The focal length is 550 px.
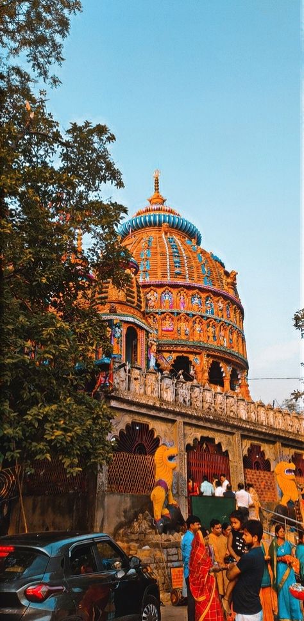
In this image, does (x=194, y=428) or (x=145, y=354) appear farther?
(x=145, y=354)

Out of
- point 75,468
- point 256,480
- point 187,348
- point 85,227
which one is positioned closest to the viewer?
point 75,468

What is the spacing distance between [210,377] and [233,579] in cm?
2867

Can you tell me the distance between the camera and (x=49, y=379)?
10.5 meters

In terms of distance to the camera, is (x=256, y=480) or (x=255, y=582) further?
(x=256, y=480)

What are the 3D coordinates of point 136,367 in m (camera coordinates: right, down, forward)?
(-0.45, 1.71, 16.38)

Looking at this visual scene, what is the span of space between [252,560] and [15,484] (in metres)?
9.37

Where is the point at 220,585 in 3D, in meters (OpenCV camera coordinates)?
(1.30, 5.23, 10.42)

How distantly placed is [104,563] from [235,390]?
27.6 metres

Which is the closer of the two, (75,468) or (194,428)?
(75,468)

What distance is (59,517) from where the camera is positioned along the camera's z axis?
1442cm

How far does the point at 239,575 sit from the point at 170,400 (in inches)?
448

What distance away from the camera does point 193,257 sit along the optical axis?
36.0 m

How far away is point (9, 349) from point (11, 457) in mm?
2655

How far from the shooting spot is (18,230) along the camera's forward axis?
444 inches

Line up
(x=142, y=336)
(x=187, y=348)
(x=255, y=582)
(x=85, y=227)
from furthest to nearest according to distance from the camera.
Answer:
1. (x=187, y=348)
2. (x=142, y=336)
3. (x=85, y=227)
4. (x=255, y=582)

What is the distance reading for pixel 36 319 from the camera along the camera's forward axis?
34.2 feet

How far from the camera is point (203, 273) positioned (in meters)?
35.1

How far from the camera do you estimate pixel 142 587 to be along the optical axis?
812 centimetres

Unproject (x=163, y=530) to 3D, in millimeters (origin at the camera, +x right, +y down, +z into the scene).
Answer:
(289, 5682, 14117)

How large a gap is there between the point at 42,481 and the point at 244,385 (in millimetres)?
20820

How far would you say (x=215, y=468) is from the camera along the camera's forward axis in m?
18.5

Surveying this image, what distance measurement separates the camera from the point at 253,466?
830 inches
